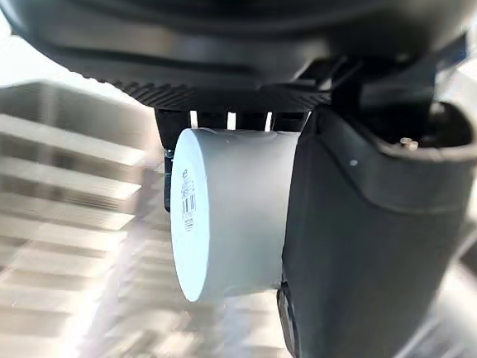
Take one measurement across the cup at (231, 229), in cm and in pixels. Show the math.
Real size ≈ 5.3 cm
Endpoints: (228, 295), (236, 132)
Size in the image = √((236 − 228)² + (295 − 132)²) = 163 px
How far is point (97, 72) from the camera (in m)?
0.052
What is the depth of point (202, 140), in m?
0.080
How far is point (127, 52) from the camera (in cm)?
4.5
